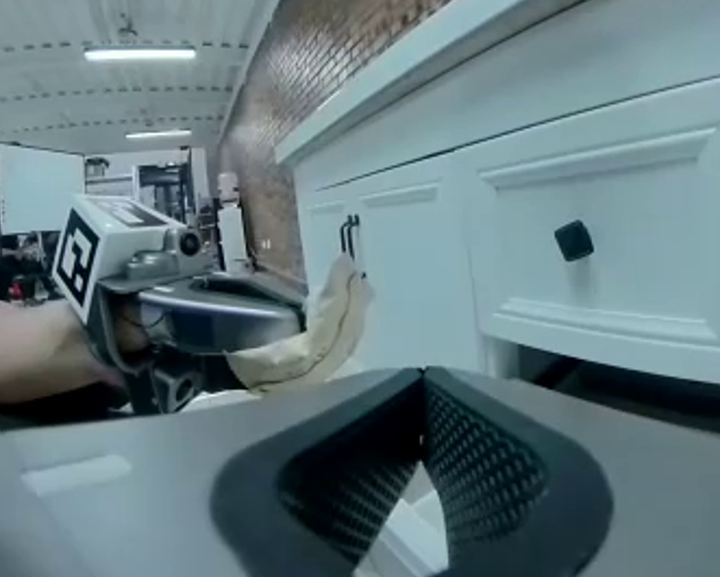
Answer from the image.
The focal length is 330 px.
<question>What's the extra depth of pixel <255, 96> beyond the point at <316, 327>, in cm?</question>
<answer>292.4 centimetres</answer>
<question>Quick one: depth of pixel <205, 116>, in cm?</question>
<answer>410.4 centimetres</answer>
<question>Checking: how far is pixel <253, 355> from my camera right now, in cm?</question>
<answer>18.2 centimetres</answer>
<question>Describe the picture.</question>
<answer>A gripper's dark textured fingers are in the foreground, while another hand-held gripper with a black-and-white marker cube is near a beige cloth-like item beside white cabinets in a room with a brick wall.</answer>
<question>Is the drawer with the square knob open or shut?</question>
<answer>The drawer with the square knob is shut.</answer>
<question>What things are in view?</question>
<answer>White cabinets, dark handles and knob, grippers, a marker cube, a beige cloth-like item, a brick wall, ceiling lights</answer>
